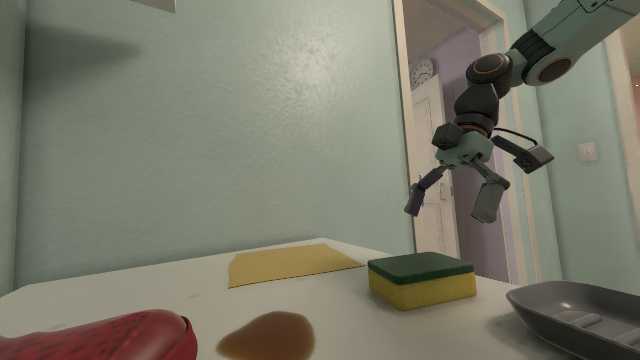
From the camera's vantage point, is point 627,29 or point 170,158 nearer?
point 170,158

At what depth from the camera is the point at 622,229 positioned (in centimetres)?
132.2

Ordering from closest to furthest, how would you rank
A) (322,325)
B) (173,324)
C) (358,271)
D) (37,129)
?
(173,324) < (322,325) < (358,271) < (37,129)

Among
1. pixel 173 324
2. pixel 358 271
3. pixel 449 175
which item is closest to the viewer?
pixel 173 324

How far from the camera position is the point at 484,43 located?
1.55m

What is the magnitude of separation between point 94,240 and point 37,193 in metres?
0.12

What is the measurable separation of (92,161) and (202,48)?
1.151 ft

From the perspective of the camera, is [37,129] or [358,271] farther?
[37,129]

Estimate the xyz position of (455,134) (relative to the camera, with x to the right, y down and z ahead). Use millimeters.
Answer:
(158, -53, 262)

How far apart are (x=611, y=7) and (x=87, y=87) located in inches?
30.39

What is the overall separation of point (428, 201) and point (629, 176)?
3.860ft

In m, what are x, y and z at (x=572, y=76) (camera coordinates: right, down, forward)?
(1.669, -0.684, 1.487)

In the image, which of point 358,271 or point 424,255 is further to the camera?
point 358,271

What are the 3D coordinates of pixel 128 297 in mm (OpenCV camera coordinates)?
(-239, 147, 281)

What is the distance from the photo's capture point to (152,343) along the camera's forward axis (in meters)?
0.11

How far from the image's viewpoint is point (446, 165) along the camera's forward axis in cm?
28.6

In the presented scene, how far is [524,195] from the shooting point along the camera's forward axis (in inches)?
54.21

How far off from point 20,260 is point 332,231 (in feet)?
2.07

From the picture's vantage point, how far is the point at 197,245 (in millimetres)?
514

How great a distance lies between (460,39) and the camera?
210.3 cm

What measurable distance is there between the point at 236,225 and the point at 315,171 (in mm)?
269

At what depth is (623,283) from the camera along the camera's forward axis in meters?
1.32

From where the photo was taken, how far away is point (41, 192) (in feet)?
1.33
